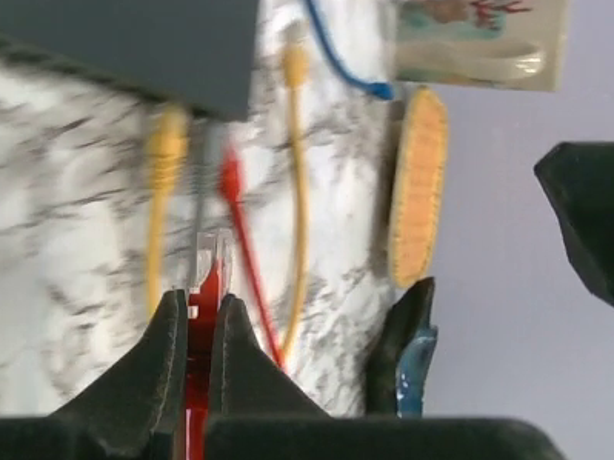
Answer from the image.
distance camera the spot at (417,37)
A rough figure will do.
55 centimeters
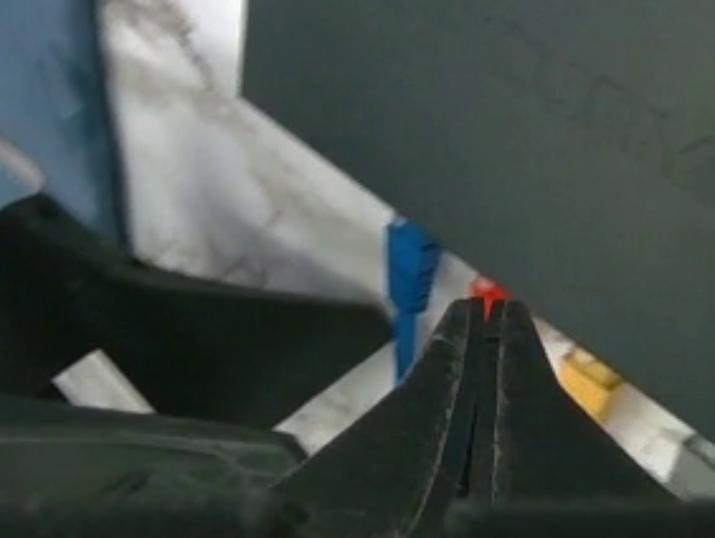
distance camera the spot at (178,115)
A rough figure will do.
34 centimeters
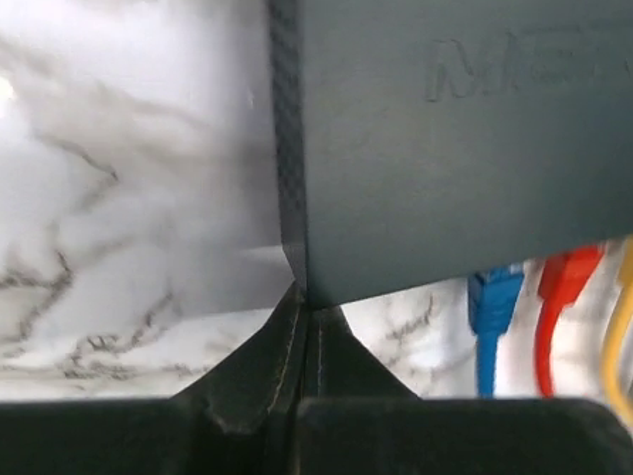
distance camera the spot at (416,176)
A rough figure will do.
11 centimeters
